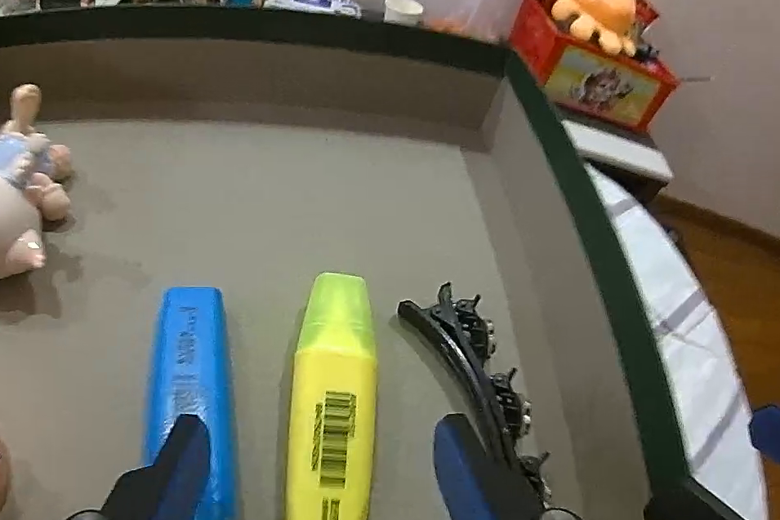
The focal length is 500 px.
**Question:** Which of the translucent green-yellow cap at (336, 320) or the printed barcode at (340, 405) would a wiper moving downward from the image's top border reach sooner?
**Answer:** the translucent green-yellow cap

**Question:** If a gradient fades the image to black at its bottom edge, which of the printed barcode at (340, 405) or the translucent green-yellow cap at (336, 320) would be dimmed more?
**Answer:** the printed barcode

